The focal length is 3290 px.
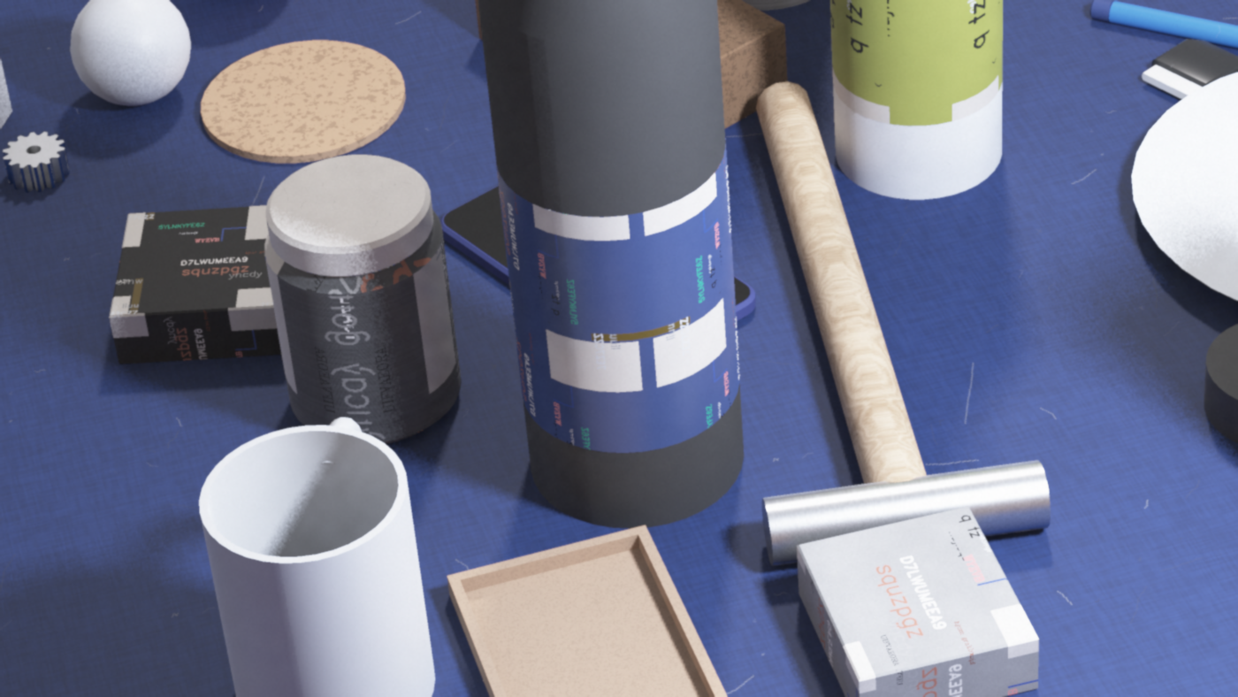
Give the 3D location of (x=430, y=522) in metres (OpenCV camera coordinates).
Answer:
(-0.076, 0.070, 1.331)

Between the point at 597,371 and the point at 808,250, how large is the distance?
0.18m

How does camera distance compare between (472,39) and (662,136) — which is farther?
(472,39)

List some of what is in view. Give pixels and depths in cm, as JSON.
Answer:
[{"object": "jar", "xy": [362, 296], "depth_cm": 131.6}, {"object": "mug", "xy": [324, 599], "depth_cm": 118.1}]

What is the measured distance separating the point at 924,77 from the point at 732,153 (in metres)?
0.12

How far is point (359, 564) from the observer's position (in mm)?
1179

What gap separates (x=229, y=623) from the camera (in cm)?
121.0

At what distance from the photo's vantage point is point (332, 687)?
3.965 ft

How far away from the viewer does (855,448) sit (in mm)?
1326

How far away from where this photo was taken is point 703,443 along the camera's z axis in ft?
4.28

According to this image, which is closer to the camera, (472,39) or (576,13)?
(576,13)

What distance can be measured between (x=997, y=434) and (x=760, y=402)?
0.329 ft

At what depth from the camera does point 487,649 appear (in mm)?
1256

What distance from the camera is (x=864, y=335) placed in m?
1.36

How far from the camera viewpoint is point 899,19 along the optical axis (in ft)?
4.66

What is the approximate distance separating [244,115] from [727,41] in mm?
234

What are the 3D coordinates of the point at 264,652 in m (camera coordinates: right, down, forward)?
(-0.129, 0.111, 1.203)
